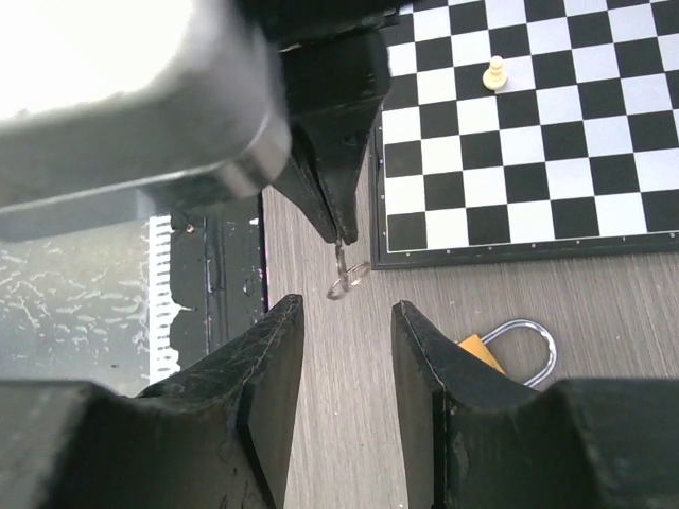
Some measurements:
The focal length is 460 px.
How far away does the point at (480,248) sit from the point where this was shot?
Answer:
393 mm.
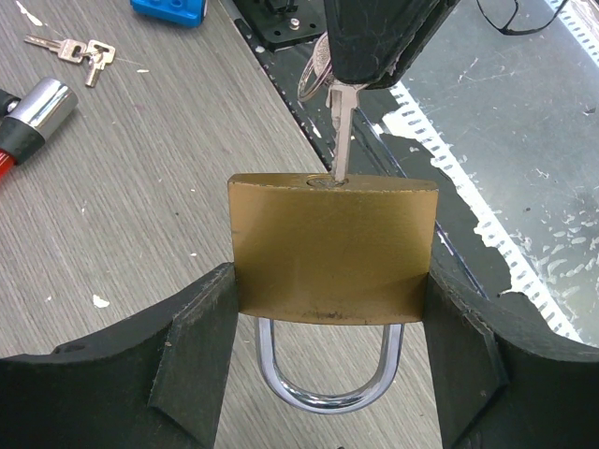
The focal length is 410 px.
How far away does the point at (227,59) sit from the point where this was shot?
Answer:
360 mm.
